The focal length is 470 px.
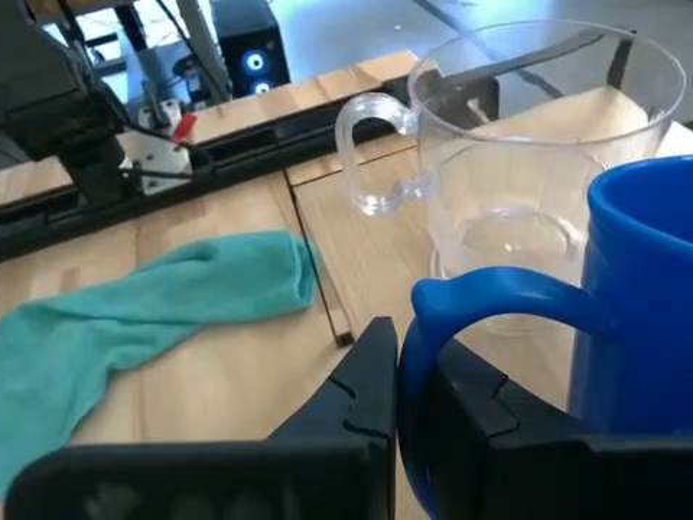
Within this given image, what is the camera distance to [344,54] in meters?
2.669

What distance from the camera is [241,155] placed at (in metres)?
0.518

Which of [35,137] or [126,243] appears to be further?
[126,243]

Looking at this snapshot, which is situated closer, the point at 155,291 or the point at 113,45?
the point at 155,291

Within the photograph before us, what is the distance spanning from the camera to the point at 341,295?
0.635 feet

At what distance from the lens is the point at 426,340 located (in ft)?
0.270

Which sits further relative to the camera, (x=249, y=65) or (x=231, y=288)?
(x=249, y=65)

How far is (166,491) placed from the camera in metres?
0.036

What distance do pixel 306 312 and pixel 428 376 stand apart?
295 mm

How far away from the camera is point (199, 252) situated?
0.386 meters

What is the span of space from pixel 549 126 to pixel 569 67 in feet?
0.119

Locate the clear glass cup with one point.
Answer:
(530, 152)

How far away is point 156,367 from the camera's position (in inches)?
14.31

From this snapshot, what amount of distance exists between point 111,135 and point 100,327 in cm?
18.4

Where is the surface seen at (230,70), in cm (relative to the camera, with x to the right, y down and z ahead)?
(-42.9, -70.4, 176.0)

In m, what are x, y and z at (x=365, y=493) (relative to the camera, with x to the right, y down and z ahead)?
(0.001, 0.018, 0.035)

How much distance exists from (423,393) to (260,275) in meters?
0.303

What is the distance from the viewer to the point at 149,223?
48.6cm
